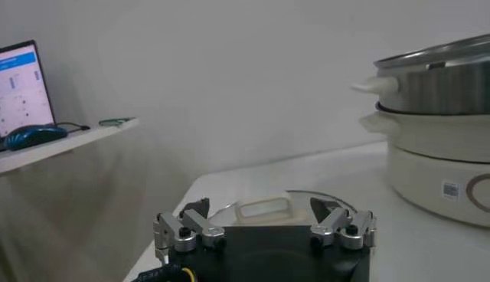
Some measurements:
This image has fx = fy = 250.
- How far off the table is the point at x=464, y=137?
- 0.122 metres
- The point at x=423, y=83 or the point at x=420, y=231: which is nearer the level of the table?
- the point at x=420, y=231
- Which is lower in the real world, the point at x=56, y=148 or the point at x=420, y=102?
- the point at x=420, y=102
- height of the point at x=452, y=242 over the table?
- 0.000 metres
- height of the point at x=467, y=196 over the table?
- 0.049 metres
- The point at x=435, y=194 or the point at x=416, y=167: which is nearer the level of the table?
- the point at x=435, y=194
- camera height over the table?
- 0.236 metres
